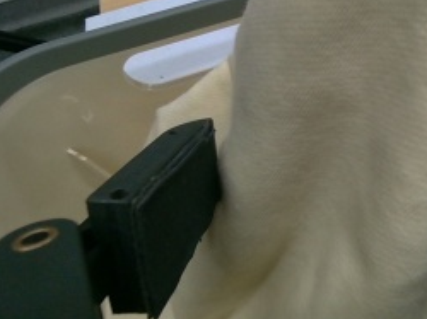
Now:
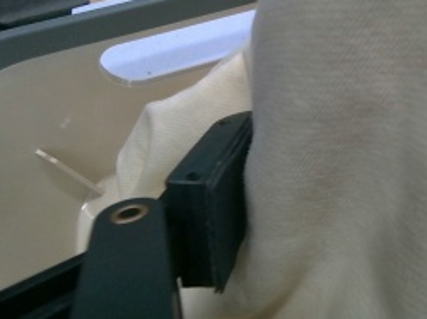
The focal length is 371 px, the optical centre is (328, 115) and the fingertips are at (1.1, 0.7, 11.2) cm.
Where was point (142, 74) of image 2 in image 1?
[157, 78]
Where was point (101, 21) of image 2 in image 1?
[119, 34]
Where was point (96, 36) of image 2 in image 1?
[116, 47]
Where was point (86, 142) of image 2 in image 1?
[111, 141]
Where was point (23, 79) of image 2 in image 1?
[57, 86]
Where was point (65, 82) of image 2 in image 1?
[93, 88]
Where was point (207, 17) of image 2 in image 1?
[213, 27]
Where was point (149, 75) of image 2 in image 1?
[163, 80]
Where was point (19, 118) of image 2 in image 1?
[54, 121]
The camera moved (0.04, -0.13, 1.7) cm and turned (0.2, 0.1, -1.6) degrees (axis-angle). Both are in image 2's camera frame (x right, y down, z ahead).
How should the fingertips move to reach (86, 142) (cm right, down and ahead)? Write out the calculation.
Same point in image 1: (111, 141)
Lens distortion: small
Corrected for the turn = (111, 141) rotated by (-0.2, -0.1, 1.6) degrees = (109, 136)
Disparity in x = 109 - 86 = 23 px
Pixels from centre = 109 - 328 = -219 px
Depth = (focal length * move right - pixels from centre * move ahead) / disparity = (371 * 0.04 - (-219) * 1.7) / 23 = (14.84 - (-372.3)) / 23 = 387.14 / 23 = 16.8 cm
Right of the camera = (x - centre x) * depth / focal length = (86 - 328) * 16.8 / 371 = -11.0 cm
Down from the camera = (y - centre y) * depth / focal length = (142 - 115) * 16.8 / 371 = 1.2 cm
Offset = (right, down, depth) - fingertips = (-11.0, 1.2, 16.8) - (1.1, 0.7, 11.2) = (-12.1, 0.5, 5.6) cm
Would closing now pinch that exact spot? no
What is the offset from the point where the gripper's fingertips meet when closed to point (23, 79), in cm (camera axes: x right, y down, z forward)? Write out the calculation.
Same point in image 1: (57, 86)
Lens distortion: small
Corrected for the turn = (57, 86) rotated by (-0.2, -0.1, 1.6) degrees = (57, 80)
Disparity in x = 57 - 23 = 34 px
Pixels from centre = 57 - 328 = -271 px
Depth = (focal length * move right - pixels from centre * move ahead) / disparity = (371 * 0.04 - (-271) * 1.7) / 34 = (14.84 - (-460.7)) / 34 = 475.54 / 34 = 14.0 cm
Right of the camera ~ -11.7 cm
Down from the camera ~ -1.4 cm
Offset = (right, down, depth) - fingertips = (-11.7, -1.4, 14.0) - (1.1, 0.7, 11.2) = (-12.8, -2.1, 2.8) cm
Would closing now pinch that exact spot? no
